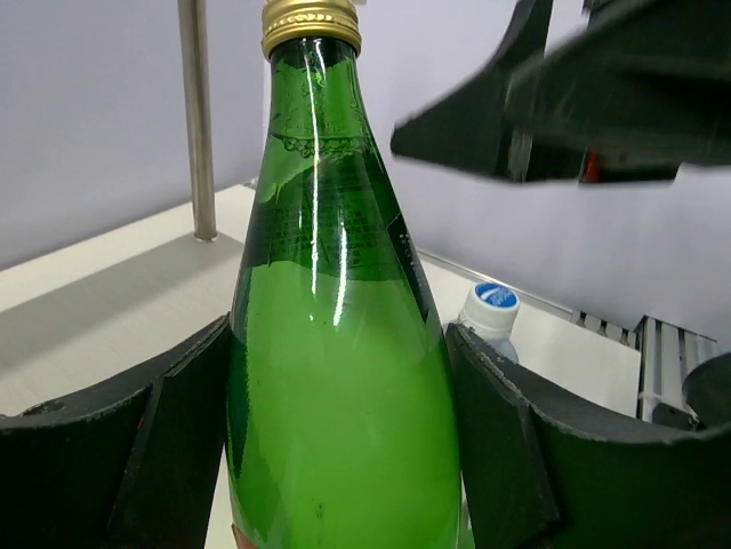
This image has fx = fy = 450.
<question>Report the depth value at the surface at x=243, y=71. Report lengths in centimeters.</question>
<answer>74.5</answer>
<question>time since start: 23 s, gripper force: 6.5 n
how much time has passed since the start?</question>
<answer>23 s</answer>
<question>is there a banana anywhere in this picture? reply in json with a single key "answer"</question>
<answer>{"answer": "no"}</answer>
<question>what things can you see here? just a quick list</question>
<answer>green glass bottle, white-capped bottle, black gripper, metal pole, white surface</answer>
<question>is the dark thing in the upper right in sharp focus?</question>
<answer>no, it looks blurry compared with the bottle in the middle.</answer>
